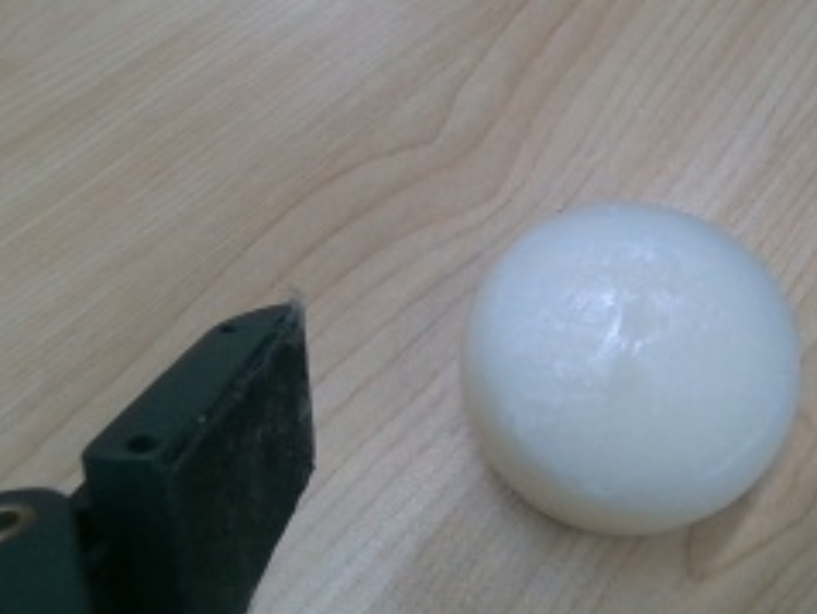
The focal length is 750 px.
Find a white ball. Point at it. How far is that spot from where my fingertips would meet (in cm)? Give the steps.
Where the fingertips would meet: pixel (561, 355), depth ≈ 11.4 cm
White ball: pixel (633, 348), depth ≈ 13.6 cm
Ahead = object depth − fingertip depth = 13.6 − 11.4 = 2.2 cm
Right of the fingertips ≈ 1.5 cm
Down from the fingertips ≈ 0.0 cm
Total distance = √(ahead² + right² + down²) = √(2.2² + 1.5² + 0.0²) = 2.7 cm
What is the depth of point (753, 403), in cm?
13.3
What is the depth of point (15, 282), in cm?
18.8
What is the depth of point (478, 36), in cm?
21.8
